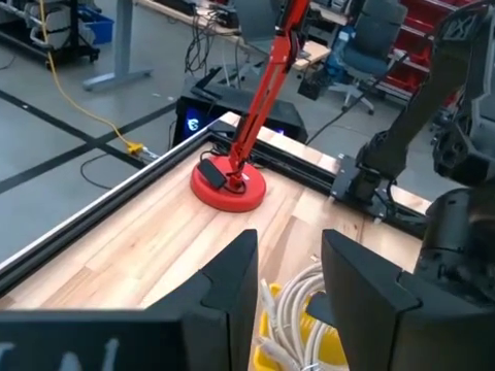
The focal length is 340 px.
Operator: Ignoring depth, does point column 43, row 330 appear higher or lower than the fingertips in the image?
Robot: Lower.
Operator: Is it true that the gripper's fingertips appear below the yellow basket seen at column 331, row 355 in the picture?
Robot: No.
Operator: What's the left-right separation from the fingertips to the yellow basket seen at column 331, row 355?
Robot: Right 7.9 centimetres.
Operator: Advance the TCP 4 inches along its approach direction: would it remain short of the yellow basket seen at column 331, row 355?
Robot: Yes.
